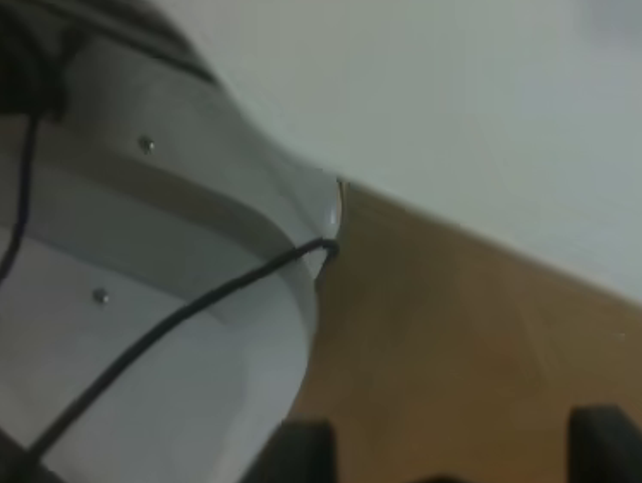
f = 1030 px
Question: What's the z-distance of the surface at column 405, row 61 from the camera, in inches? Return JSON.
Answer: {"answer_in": 10.4}

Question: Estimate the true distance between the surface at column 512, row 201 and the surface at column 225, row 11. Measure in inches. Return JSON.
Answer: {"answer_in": 3.6}

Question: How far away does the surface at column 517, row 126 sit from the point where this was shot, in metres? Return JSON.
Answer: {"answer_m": 0.266}

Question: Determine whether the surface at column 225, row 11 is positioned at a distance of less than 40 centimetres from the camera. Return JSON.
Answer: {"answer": true}

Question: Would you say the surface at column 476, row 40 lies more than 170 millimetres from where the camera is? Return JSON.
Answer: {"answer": true}

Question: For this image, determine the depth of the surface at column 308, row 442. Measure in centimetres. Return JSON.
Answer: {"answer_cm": 11.5}

